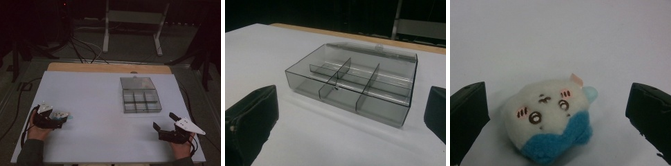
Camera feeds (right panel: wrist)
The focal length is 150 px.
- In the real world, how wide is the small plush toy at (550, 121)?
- Approximately 2.0in.
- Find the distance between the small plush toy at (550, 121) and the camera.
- About 3.8in from the camera.
